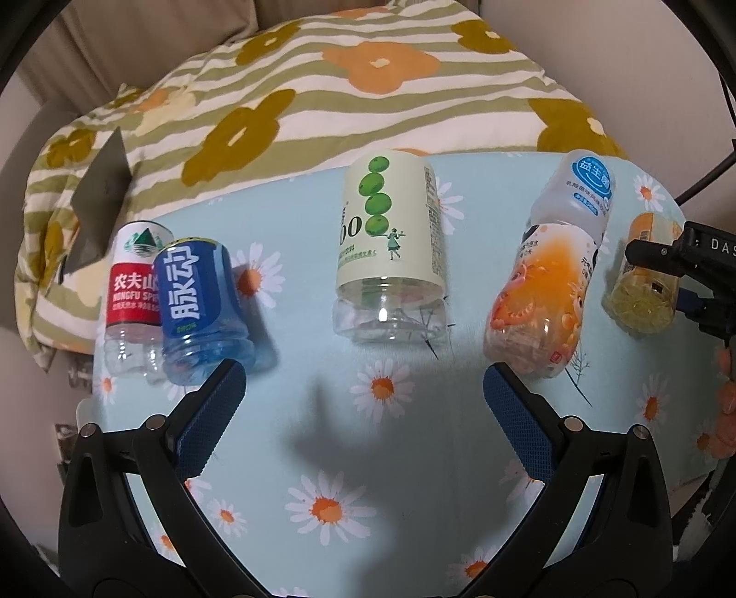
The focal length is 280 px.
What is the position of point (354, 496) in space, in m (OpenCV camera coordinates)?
(-0.008, 0.147, 0.152)

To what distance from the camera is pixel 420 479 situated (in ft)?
0.501

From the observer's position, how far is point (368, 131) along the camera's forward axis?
18.42 inches

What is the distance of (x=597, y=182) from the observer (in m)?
0.144

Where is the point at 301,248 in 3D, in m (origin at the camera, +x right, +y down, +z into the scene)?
(-0.050, -0.025, 0.214)

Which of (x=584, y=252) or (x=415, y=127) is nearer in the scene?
(x=584, y=252)

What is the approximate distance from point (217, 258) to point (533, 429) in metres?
0.195

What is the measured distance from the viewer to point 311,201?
0.747ft

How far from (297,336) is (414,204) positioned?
0.386 ft

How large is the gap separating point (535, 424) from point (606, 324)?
178 mm

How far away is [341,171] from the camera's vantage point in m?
0.236

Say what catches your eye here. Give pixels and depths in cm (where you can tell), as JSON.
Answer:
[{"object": "yellow cup", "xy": [644, 281]}, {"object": "striped flowered quilt", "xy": [322, 92], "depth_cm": 50.0}, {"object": "daisy cloth", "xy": [391, 460], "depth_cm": 15.9}, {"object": "white-blue cup", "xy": [575, 193], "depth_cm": 14.4}, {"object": "grey card", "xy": [99, 203]}, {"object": "blue cup", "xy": [203, 308], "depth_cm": 14.7}]

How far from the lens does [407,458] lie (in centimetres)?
15.9

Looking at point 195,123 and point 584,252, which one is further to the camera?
point 195,123

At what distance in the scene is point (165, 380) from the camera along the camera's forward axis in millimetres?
189

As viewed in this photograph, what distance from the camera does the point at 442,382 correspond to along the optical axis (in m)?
0.173

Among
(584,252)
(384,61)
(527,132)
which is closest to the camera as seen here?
(584,252)

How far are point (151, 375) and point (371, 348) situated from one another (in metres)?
0.202
